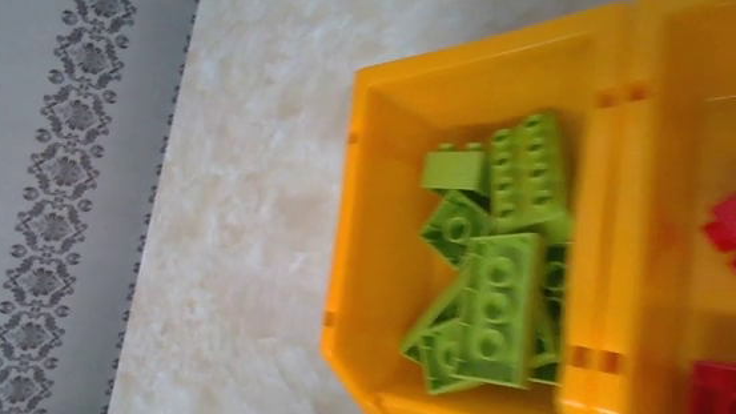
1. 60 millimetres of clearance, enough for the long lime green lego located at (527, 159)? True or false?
True.
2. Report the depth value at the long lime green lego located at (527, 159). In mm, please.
241
